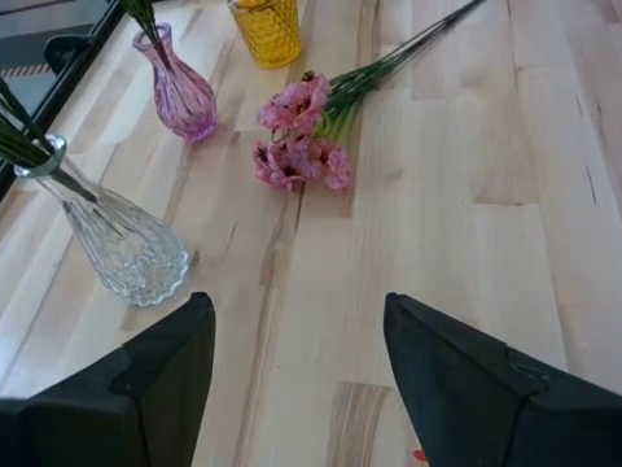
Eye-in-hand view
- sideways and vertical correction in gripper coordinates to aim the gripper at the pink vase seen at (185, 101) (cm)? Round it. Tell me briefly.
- Move 9 cm to the left and 4 cm up.
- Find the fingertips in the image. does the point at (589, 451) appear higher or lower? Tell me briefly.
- In the image, the point at (589, 451) appears lower than the fingertips.
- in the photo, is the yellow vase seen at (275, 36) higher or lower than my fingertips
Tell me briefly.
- In the photo, the yellow vase seen at (275, 36) appears higher than the fingertips.
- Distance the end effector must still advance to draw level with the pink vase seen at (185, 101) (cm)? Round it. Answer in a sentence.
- Moving straight along its axis, the tool tip reaches the level of the pink vase seen at (185, 101) after 33 cm.
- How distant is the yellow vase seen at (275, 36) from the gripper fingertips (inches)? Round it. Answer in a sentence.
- From the end effector fingertips to the yellow vase seen at (275, 36) it is 16 in.
